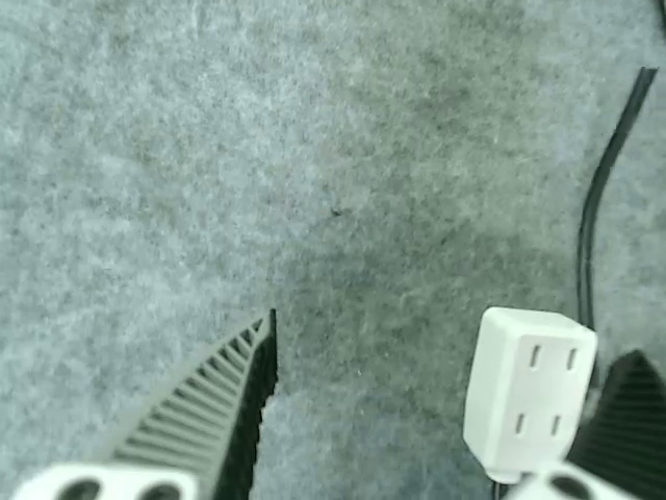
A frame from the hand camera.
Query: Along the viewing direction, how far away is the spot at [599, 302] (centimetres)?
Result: Maybe 17 cm.
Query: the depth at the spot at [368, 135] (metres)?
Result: Its depth is about 0.16 m.
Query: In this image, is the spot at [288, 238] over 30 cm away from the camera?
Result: No.
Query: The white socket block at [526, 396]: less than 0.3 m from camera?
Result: Yes.
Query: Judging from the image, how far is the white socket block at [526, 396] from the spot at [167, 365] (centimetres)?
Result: Looks like 11 cm.
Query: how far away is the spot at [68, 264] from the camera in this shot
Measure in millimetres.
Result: I'd say 143 mm.
